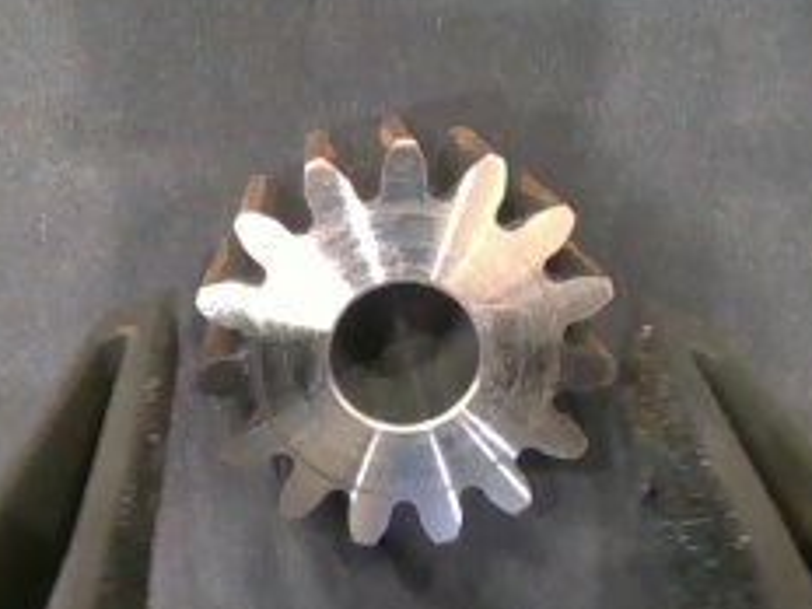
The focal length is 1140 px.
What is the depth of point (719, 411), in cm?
10.2
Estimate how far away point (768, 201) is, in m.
0.13
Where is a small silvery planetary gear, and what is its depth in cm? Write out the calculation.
Location: (393, 355)
Edge pixels: (404, 127), (404, 502)
Span in the image = 502 - 127 = 375 px
True span ≈ 3.9 cm
Distance from the camera = focal length * true span / span in the image = 1140 * 3.9 / 375 = 11.9 cm
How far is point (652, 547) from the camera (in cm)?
14.5
